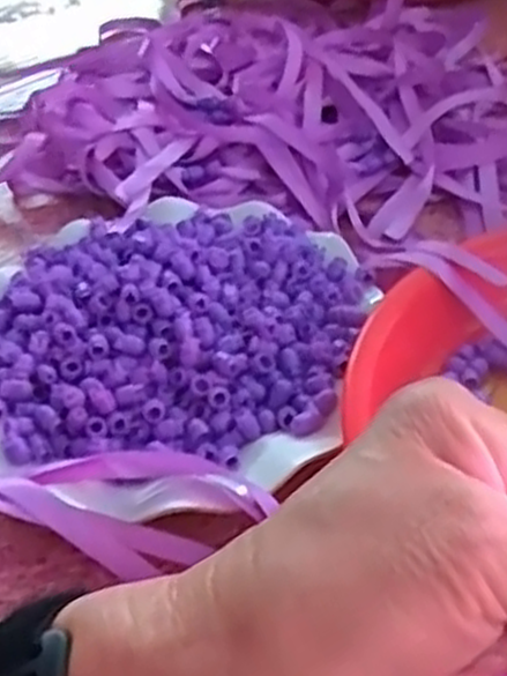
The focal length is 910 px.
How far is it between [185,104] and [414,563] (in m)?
0.38

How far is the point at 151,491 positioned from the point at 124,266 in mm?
109

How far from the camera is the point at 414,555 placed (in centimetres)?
19.9

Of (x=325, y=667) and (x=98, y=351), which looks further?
(x=98, y=351)

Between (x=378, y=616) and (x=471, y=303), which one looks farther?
(x=471, y=303)

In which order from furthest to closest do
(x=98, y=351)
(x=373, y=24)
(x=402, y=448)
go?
(x=373, y=24), (x=98, y=351), (x=402, y=448)

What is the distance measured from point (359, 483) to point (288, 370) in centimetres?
16.6

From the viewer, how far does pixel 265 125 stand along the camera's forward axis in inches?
19.76

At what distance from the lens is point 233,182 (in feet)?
1.64

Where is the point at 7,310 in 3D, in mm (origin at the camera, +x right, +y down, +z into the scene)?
(-107, -13, 403)

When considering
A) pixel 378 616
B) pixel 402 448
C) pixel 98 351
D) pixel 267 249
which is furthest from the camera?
pixel 267 249

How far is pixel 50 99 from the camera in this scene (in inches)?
20.65

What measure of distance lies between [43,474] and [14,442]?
0.078ft

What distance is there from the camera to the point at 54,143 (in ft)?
1.64

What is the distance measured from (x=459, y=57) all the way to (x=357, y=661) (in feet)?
1.52

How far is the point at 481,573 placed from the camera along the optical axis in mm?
198

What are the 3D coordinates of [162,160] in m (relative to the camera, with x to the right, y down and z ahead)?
(-0.049, -0.096, 0.487)

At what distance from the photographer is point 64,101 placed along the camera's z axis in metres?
0.53

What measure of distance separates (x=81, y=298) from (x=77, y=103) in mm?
165

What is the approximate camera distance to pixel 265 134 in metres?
0.50

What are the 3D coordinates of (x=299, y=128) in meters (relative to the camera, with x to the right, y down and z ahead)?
(0.026, -0.117, 0.500)

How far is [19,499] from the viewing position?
1.109 ft

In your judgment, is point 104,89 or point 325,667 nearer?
point 325,667
